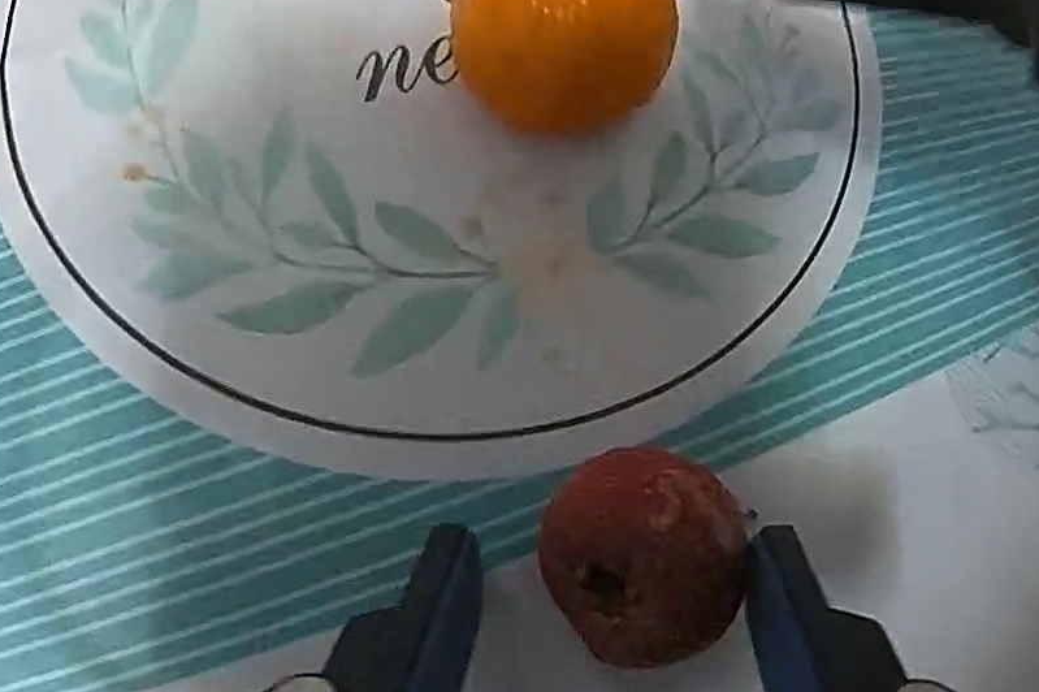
is the orange near 563,25 down or up from the small dark red fruit near 644,557 in the frame
up
Is the small dark red fruit near 644,557 too wide for a parallel gripper with a 10 millimetres stroke? (Y/N)
Y
